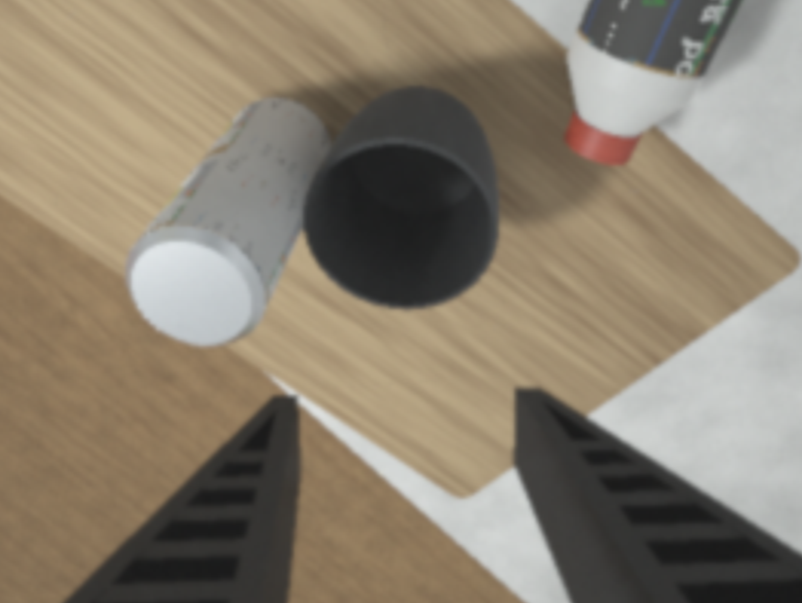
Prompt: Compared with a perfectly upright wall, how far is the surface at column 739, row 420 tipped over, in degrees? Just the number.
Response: 90

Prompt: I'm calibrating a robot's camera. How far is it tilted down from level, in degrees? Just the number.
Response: 54

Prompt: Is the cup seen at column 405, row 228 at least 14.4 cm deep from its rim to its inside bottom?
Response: no

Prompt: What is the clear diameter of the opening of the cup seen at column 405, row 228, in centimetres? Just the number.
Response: 7.6

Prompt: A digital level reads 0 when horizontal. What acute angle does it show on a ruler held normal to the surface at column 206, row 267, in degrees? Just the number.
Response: 89

